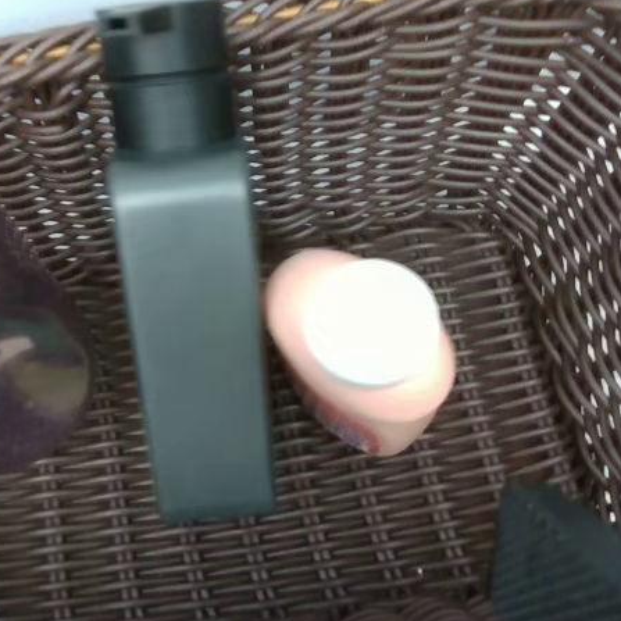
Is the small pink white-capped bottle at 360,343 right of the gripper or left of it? Right.
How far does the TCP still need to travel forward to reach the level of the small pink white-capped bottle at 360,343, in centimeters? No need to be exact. Roughly 7 centimeters.
